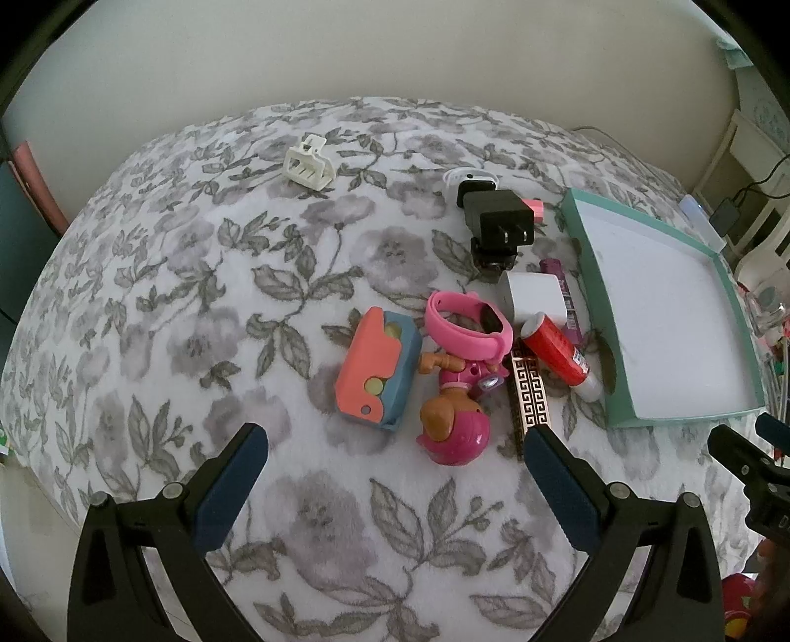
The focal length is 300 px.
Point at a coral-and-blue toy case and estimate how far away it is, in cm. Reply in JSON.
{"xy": [378, 366], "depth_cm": 17.6}
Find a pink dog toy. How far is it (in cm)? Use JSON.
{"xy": [454, 425], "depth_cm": 14.7}
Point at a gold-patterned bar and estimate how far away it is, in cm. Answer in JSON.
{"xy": [528, 400], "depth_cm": 17.1}
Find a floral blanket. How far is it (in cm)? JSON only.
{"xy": [198, 306], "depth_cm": 21.8}
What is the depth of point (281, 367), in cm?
19.6
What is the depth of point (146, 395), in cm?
18.2
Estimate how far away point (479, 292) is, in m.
0.223
